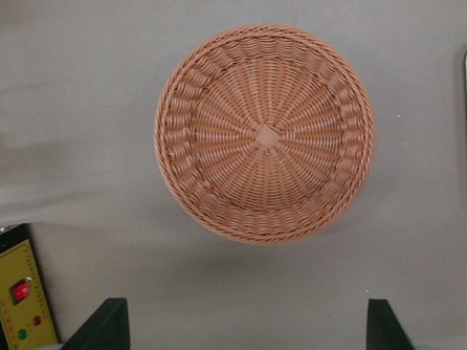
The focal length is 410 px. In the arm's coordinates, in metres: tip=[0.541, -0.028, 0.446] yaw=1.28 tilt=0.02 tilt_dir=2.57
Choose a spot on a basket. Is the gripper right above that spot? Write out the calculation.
Basket: pixel (265, 122)
Spot straight below the gripper: (269, 168)
Offset right in the image ≈ -0.006 m
Offset up in the image ≈ 0.067 m
Image right, in the arm's axes = (cos(yaw), sin(yaw)) = (cos(1.28), sin(1.28)) = (0.287, 0.958)
Image up, in the arm's axes = (-sin(yaw), cos(yaw)) = (-0.958, 0.287)
Move = offset right * image right + offset up * image up = -0.006 * (0.287, 0.958) + 0.067 * (-0.958, 0.287) = (-0.066, 0.013) m
New position = tip + move = (0.541, -0.028) + (-0.066, 0.013) = (0.475, -0.015) m
Length of the move = sqrt((-0.066)^2 + 0.013^2) = 0.067 m
Lined up (within 0.02 m)? 0.067 >= 0.02, so no
